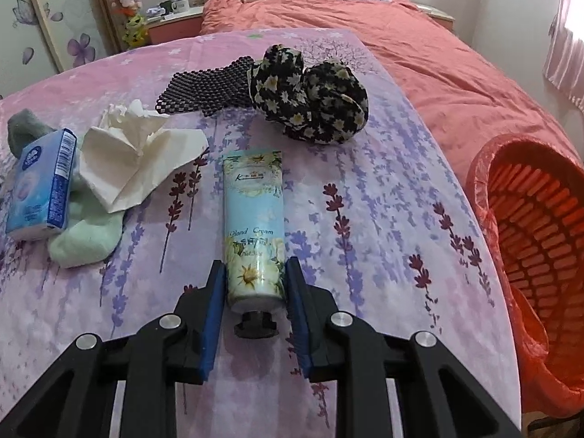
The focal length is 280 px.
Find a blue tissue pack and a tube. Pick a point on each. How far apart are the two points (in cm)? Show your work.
Blue tissue pack: pixel (38, 207), depth ≈ 13.7 cm
Tube: pixel (253, 174), depth ≈ 14.2 cm
Offset across the image ≈ 13.7 cm
Depth offset = 14.2 - 13.7 = 0.5 cm
Distance = √(offset across the image² + depth offset²) = √(13.7² + 0.5²) = 13.7 cm
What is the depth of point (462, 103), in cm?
67.2
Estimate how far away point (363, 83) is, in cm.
24.5
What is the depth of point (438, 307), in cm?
11.3
